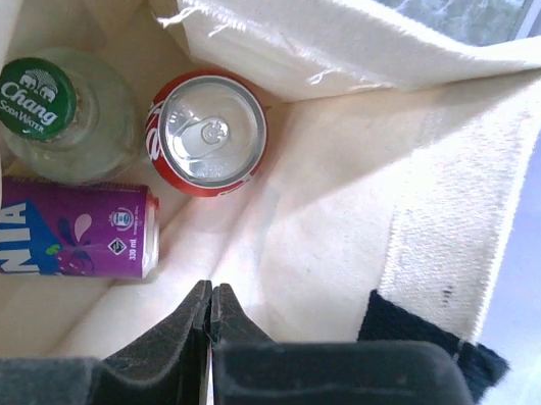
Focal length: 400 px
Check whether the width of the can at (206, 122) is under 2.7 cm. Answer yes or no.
no
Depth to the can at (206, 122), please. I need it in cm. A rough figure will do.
~20 cm
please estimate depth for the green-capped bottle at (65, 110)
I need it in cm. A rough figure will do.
~14 cm
